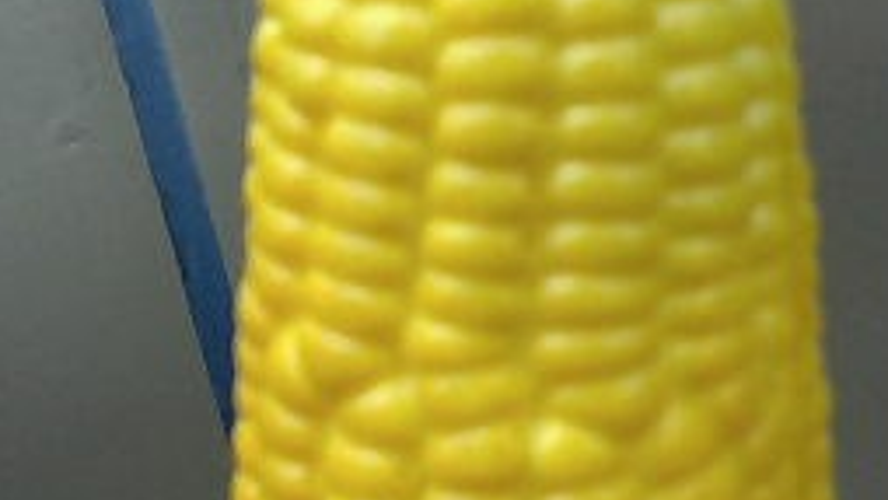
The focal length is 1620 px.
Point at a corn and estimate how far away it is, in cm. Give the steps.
Pixel: (529, 494)
Edge pixels: (249, 171), (805, 171)
Apparent span = 805 - 249 = 556 px
Physical span: about 3.8 cm
Distance = focal length * physical span / apparent span = 1620 * 3.8 / 556 = 11.1 cm
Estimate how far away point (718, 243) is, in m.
0.105
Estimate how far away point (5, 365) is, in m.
0.351
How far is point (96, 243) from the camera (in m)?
0.346
